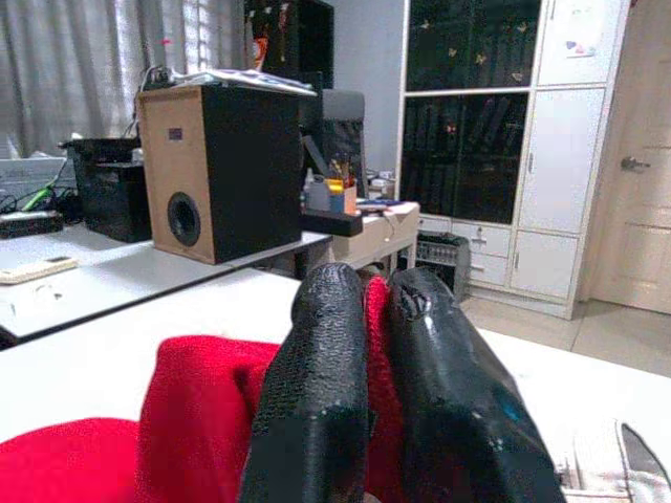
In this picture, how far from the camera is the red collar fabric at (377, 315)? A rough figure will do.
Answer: Roughly 8 centimetres from the viewpoint.
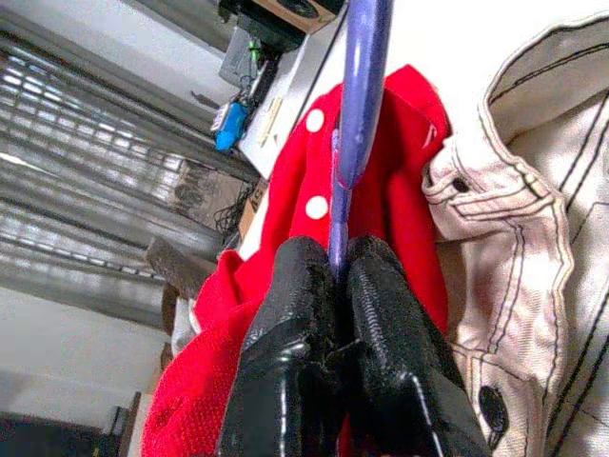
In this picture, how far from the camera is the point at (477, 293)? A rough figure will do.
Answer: Roughly 17 centimetres from the viewpoint.
